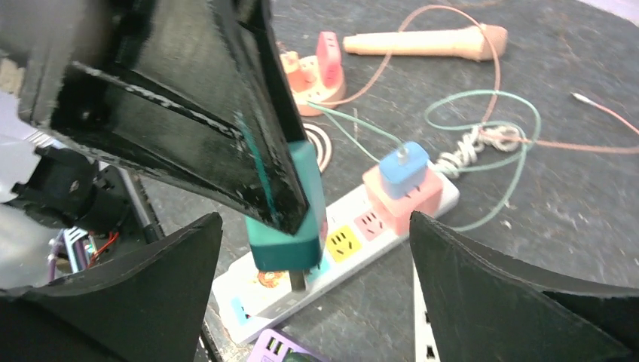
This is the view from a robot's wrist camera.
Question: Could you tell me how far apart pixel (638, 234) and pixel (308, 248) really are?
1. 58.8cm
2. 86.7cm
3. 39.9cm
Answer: 3. 39.9cm

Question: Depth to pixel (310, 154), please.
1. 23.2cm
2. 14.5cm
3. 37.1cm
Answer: 2. 14.5cm

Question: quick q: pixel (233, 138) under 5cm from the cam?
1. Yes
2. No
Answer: 2. No

